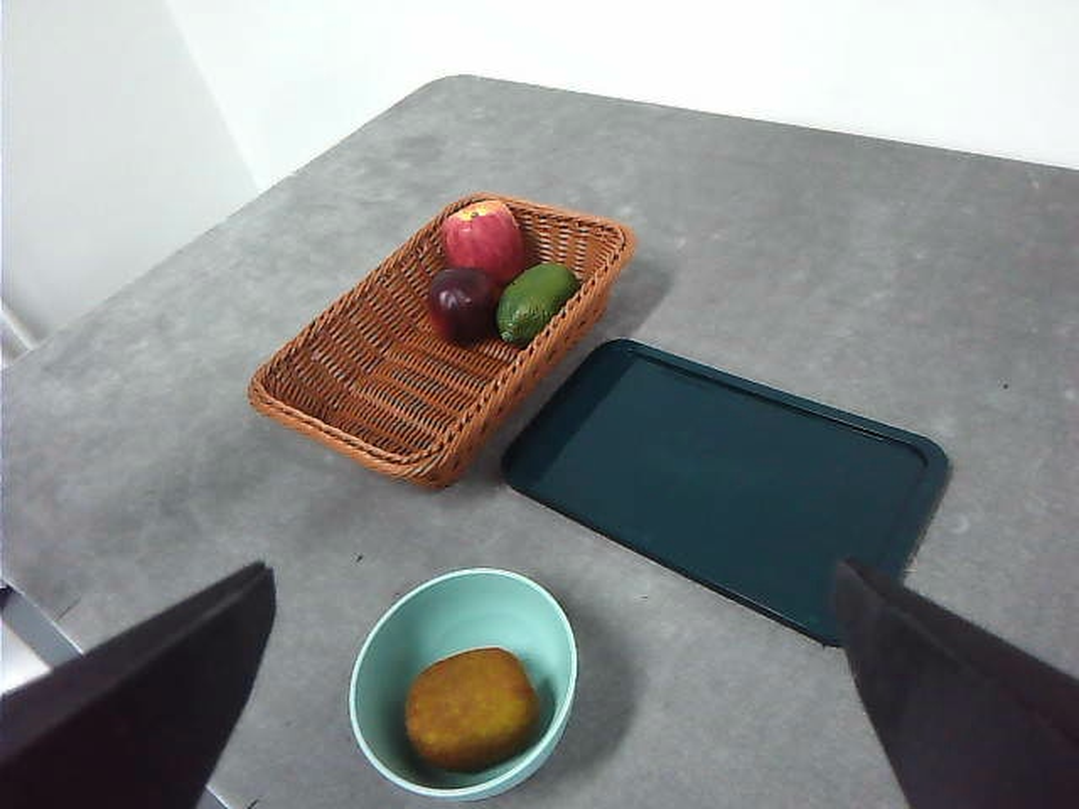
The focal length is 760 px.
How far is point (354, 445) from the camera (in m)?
0.51
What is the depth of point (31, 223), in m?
1.20
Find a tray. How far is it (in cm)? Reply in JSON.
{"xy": [725, 481], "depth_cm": 50.8}
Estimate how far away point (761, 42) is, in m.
0.78
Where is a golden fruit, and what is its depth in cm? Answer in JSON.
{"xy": [469, 710], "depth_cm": 39.2}
